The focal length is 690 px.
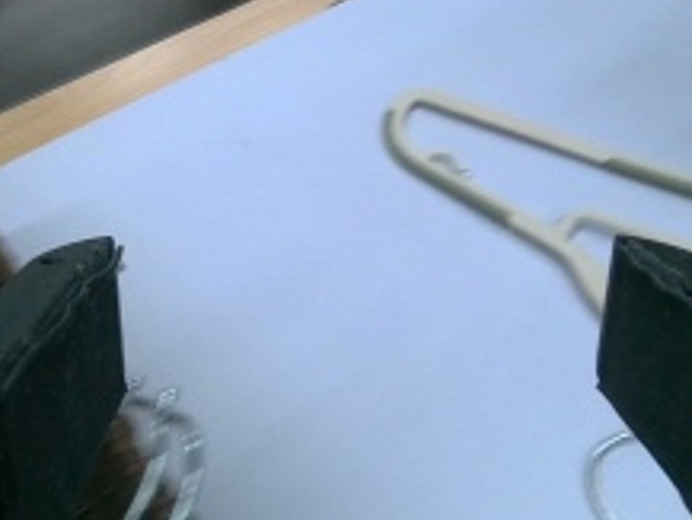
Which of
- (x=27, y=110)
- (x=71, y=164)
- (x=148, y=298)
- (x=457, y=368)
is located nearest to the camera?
(x=457, y=368)

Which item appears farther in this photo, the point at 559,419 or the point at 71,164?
the point at 71,164

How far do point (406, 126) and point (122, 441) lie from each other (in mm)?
322

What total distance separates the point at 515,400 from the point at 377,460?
6.4 cm

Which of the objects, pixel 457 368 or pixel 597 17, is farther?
pixel 597 17

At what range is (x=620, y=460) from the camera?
280 millimetres

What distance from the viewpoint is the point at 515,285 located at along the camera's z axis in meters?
0.343

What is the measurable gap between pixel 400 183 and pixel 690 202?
0.152 metres

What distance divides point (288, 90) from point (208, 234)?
0.467 ft

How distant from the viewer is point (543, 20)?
51.8cm

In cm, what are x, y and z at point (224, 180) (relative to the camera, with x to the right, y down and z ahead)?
(-7.2, -4.7, 40.6)

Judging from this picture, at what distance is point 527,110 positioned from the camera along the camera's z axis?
0.442 m

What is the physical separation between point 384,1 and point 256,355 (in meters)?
0.350

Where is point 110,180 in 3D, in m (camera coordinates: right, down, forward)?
(-0.144, -0.048, 0.409)

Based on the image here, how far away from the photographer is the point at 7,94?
1564mm

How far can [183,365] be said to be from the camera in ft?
1.035

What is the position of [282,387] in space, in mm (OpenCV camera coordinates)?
(-29, 56, 306)

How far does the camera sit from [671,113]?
0.433 meters

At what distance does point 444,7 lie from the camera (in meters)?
0.539

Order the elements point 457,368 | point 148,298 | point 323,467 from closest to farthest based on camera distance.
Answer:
1. point 323,467
2. point 457,368
3. point 148,298

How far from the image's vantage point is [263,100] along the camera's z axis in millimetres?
462

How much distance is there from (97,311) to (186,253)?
0.284 metres

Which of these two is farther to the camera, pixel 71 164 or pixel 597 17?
pixel 597 17
